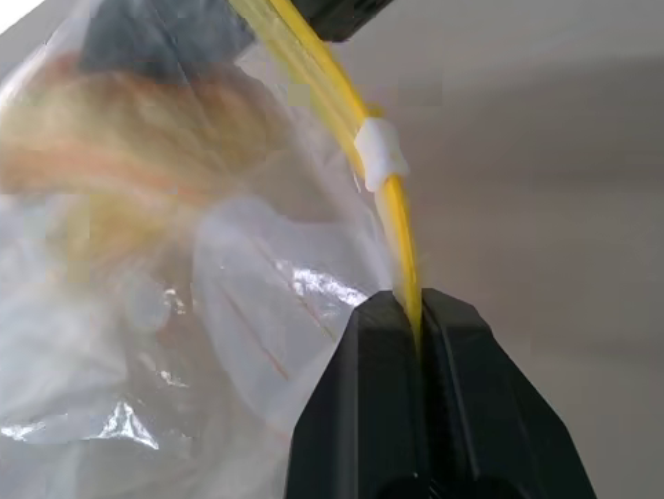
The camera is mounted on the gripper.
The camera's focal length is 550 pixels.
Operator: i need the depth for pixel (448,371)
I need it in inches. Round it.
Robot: around 3 inches
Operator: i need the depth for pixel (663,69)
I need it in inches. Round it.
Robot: around 8 inches
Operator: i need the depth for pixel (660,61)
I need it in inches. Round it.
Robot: around 8 inches
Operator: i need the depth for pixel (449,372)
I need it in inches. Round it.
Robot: around 3 inches
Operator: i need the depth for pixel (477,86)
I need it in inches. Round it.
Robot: around 9 inches
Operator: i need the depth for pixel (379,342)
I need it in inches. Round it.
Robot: around 3 inches
